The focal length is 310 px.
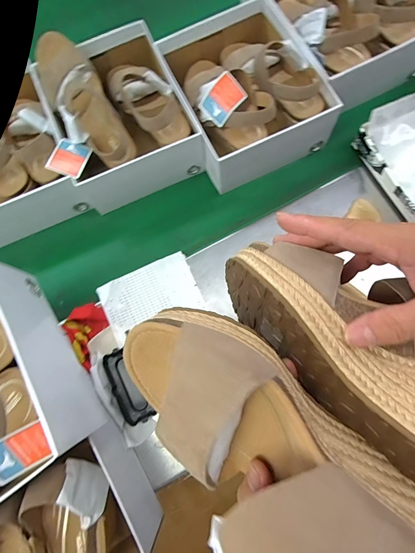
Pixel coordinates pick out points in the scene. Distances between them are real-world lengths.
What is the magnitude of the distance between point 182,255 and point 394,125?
1.401ft

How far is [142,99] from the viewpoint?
583 mm

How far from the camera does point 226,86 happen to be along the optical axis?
0.47 metres

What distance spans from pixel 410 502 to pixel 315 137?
0.52m

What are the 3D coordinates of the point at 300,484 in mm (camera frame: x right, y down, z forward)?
(40, 90, 133)

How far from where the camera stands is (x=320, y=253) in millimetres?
222

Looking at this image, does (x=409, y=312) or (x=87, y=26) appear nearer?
(x=409, y=312)

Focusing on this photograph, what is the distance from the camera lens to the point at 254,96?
49.6cm

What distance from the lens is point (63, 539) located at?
37.1cm

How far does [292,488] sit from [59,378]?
0.983 ft

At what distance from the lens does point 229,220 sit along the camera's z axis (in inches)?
22.17

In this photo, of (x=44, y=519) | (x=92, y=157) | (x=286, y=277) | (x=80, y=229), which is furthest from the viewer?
(x=80, y=229)

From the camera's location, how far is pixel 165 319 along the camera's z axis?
19.1 cm

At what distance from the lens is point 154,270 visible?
0.52m

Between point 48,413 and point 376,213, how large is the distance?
21.42 inches

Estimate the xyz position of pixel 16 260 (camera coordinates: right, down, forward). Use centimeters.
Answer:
(-35.2, -2.9, 56.7)

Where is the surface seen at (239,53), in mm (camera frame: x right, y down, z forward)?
(58, -400, 553)

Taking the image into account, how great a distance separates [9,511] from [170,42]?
720 mm

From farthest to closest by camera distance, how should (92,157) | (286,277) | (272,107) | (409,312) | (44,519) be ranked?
(92,157) > (272,107) > (44,519) > (286,277) > (409,312)

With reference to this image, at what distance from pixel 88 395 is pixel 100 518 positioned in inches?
5.49

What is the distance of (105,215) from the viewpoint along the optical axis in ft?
1.91

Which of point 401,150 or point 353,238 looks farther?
point 401,150

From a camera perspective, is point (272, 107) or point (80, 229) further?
point (80, 229)
